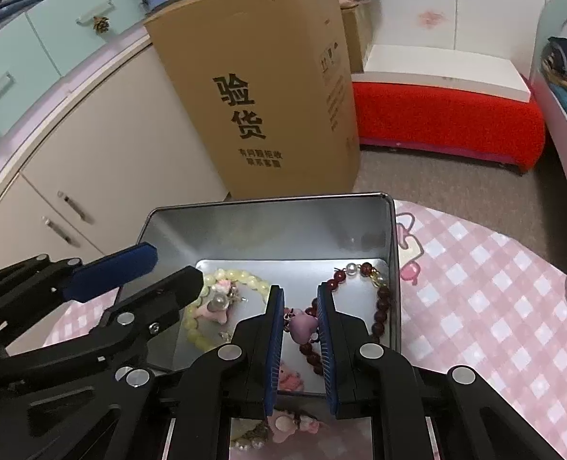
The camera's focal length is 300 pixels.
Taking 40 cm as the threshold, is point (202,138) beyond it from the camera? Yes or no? Yes
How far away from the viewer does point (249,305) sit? Approx. 19.5 cm
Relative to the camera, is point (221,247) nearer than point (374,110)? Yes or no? Yes
